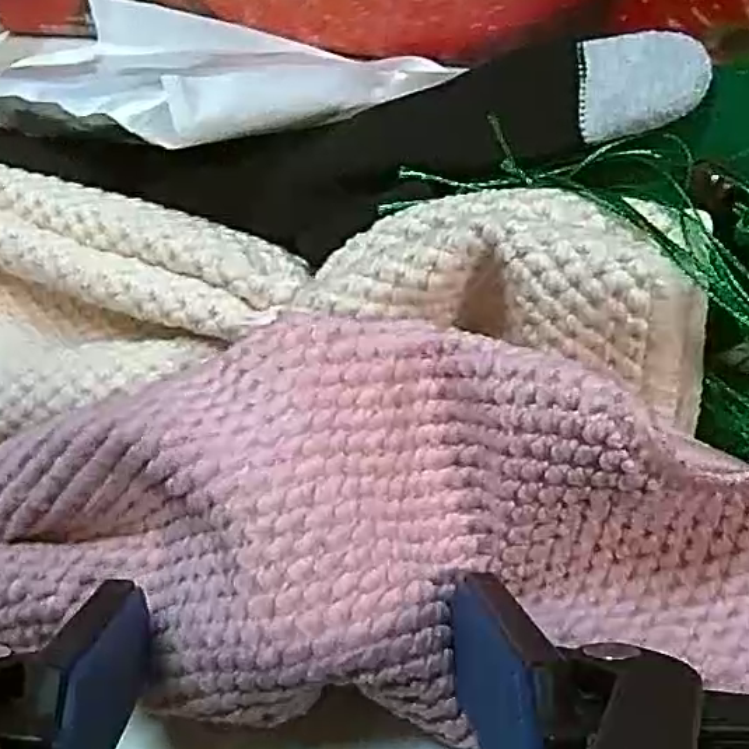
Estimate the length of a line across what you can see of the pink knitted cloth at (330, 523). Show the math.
True span ≈ 5.4 cm
Endpoints: (316, 699), (347, 320)
Span in the image = √((347 − 316)² + (699 − 320)²) = 380 px
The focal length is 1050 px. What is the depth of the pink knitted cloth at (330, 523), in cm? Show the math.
Distance = focal length × true span ÷ span in the image = 1050 × 5.4 ÷ 380 = 14.9 cm
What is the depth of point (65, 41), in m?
0.350
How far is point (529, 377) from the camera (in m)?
0.139
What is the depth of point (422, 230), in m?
0.177
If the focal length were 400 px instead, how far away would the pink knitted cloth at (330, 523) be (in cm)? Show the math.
Distance = focal length × true span ÷ span in the image = 400 × 5.4 ÷ 380 = 5.7 cm
